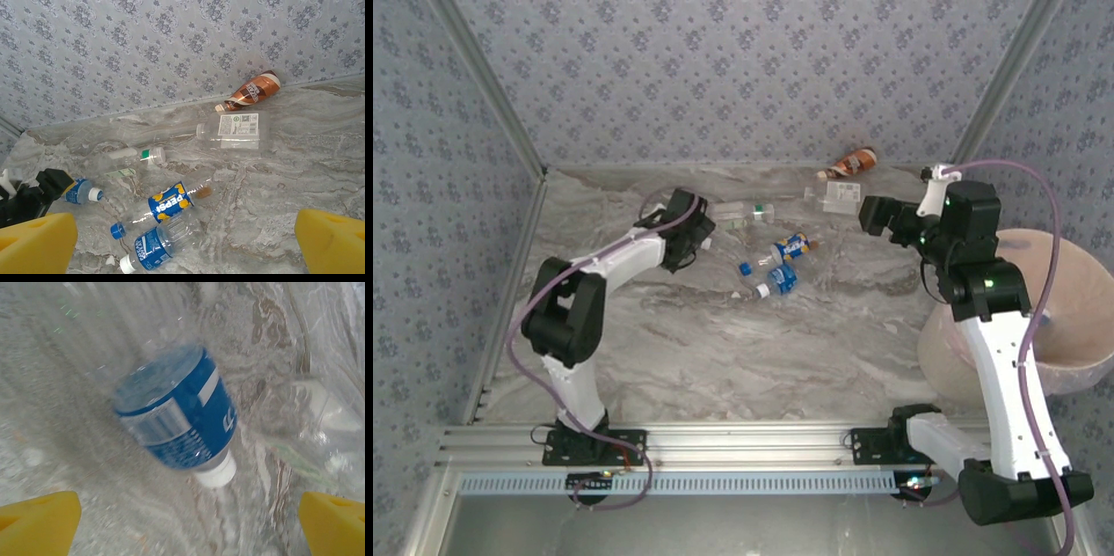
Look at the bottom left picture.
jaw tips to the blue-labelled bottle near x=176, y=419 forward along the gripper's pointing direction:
2 centimetres
